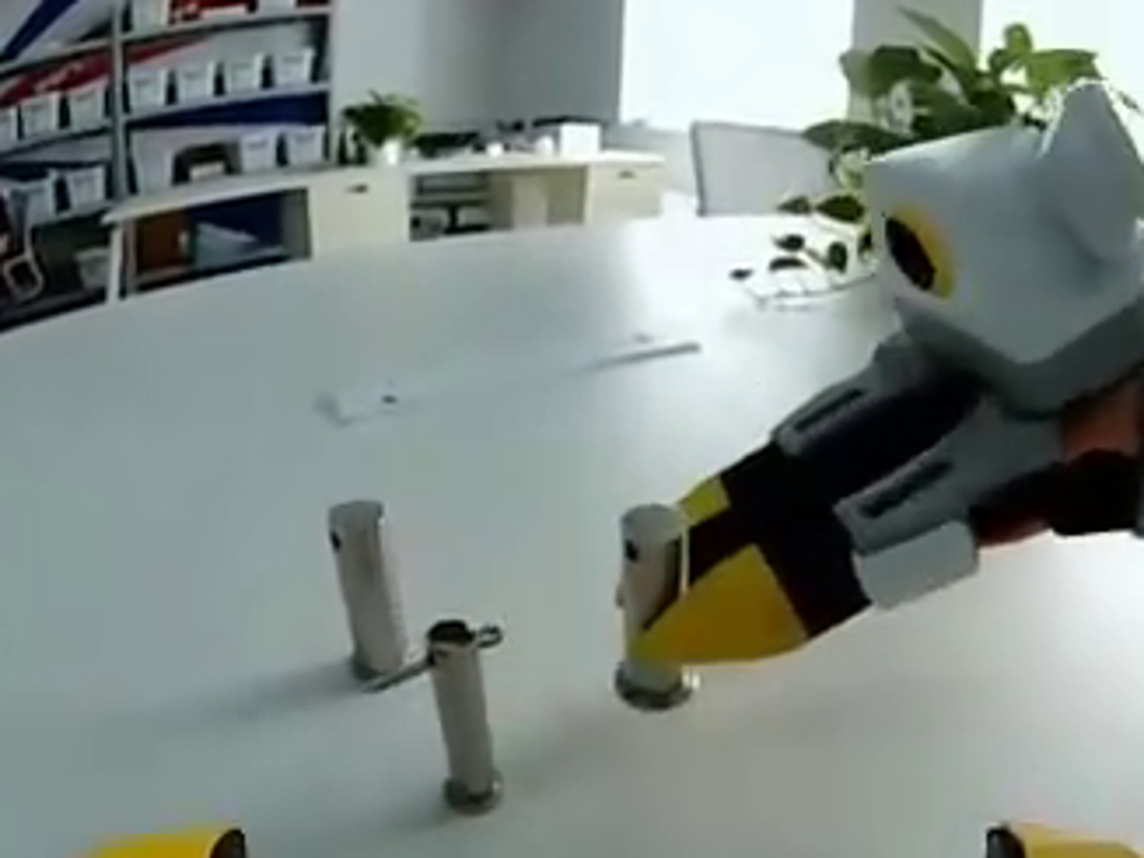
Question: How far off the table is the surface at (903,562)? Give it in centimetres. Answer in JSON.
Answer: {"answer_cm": 8.2}

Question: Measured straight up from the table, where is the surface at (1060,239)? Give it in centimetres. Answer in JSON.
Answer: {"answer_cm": 16.9}

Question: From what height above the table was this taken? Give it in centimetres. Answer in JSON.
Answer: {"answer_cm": 18.3}

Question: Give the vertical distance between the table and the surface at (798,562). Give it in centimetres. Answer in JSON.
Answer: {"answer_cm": 7.5}

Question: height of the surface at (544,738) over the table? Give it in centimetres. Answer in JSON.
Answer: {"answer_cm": 0.0}

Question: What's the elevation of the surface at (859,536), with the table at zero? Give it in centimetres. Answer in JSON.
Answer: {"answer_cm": 8.5}

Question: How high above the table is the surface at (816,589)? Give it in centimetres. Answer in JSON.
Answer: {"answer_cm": 6.9}

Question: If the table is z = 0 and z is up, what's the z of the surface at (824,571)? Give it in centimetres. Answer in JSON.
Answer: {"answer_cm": 7.4}

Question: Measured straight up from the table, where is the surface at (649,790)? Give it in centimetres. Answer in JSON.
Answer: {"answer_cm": 0.0}

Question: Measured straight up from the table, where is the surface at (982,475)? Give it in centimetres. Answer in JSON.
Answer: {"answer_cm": 10.6}

